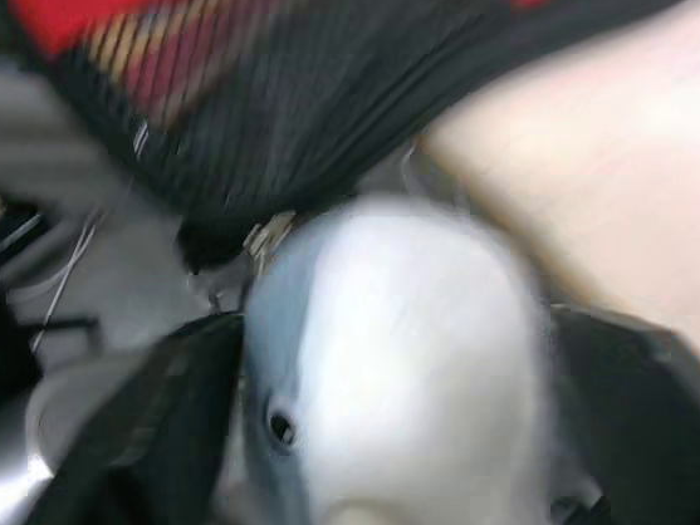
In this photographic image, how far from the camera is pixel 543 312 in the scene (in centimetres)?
10.4

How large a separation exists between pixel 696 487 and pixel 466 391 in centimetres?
3.4

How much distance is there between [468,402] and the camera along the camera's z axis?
85mm

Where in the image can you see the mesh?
(137,49)

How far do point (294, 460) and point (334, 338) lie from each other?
0.022 metres

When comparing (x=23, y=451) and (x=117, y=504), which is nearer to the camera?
(x=117, y=504)

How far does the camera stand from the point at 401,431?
8.2 centimetres

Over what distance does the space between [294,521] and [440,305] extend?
4.6 cm

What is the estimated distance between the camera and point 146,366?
0.248ft

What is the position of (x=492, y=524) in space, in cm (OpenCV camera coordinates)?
(2.4, 4.4, 8.1)

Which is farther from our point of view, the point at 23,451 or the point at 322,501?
the point at 23,451

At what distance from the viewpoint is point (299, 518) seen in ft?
0.271

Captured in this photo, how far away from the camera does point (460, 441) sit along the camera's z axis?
0.083 m

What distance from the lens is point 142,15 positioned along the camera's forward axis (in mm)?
171

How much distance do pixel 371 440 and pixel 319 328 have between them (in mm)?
22

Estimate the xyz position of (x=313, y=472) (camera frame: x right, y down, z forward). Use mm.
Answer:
(-6, 35, 82)

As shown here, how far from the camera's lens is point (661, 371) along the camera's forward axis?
0.071 metres

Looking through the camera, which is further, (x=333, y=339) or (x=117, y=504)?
(x=333, y=339)
